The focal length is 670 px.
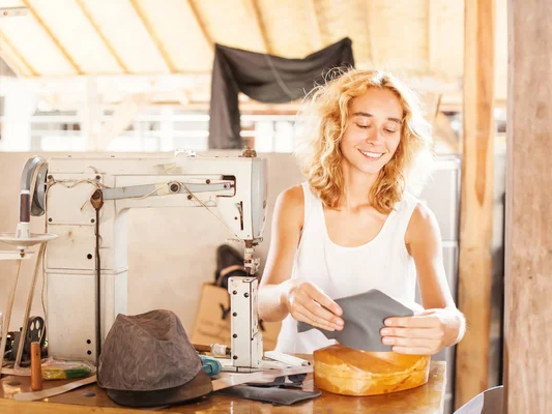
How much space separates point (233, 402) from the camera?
4.81ft

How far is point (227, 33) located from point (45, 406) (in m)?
2.59

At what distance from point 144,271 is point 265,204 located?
2.07m

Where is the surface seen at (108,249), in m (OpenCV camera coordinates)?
(-0.43, 0.11, 1.72)

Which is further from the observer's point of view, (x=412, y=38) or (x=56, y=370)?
(x=412, y=38)

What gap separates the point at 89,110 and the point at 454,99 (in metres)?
2.02

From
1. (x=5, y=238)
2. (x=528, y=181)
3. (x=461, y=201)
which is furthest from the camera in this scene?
(x=461, y=201)

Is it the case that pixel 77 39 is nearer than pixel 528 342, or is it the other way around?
pixel 528 342

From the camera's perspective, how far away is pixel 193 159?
1.72 metres

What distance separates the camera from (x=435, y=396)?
1.50 meters

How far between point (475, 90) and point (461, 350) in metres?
1.30

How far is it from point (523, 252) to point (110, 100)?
2.99 metres

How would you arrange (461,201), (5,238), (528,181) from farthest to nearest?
(461,201) → (5,238) → (528,181)

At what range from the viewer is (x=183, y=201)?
1.71 meters

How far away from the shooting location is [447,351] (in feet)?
10.7

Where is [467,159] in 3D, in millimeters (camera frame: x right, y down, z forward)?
(951, -234, 3321)

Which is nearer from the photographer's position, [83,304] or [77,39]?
[83,304]

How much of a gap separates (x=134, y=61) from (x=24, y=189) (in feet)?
7.44

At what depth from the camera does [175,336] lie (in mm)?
1510

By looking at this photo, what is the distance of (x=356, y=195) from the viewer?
7.38 ft

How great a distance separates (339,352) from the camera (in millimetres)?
1522

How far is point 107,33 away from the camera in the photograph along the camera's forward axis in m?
3.71

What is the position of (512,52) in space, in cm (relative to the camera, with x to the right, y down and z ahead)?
(45, -29, 127)
